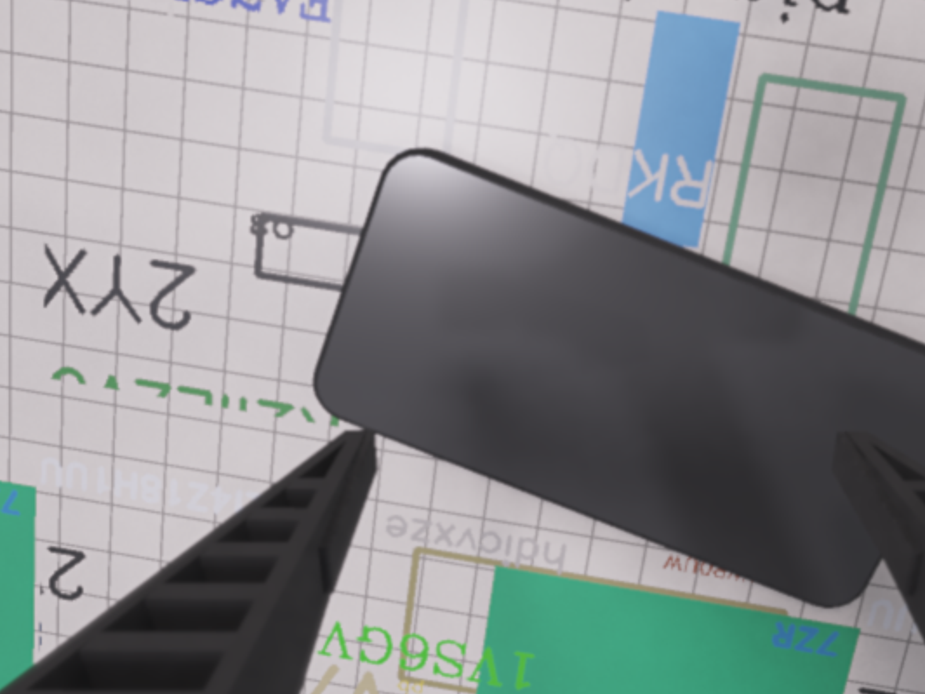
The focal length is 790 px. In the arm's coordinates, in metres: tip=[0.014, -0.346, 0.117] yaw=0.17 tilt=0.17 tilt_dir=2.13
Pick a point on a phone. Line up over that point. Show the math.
Phone: pixel (623, 374)
Going straight down, the gripper lands at: (604, 371)
Offset right in the picture ≈ 0.005 m
Offset up in the picture ≈ -0.001 m
Picture right, in the arm's axes = (cos(yaw), sin(yaw)) = (cos(0.17), sin(0.17)) = (0.986, 0.169)
Picture up, in the arm's axes = (-sin(yaw), cos(yaw)) = (-0.169, 0.986)
Move = offset right * picture right + offset up * picture up = 0.005 * (0.986, 0.169) + (-0.001) * (-0.169, 0.986) = (0.005, 0.000) m
Target = tip + move = (0.014, -0.346) + (0.005, 0.000) = (0.019, -0.346) m
Distance to move = sqrt(0.005^2 + 0.000^2) = 0.005 m
Lined up before the move (within 0.02 m)? 0.005 < 0.02, so yes
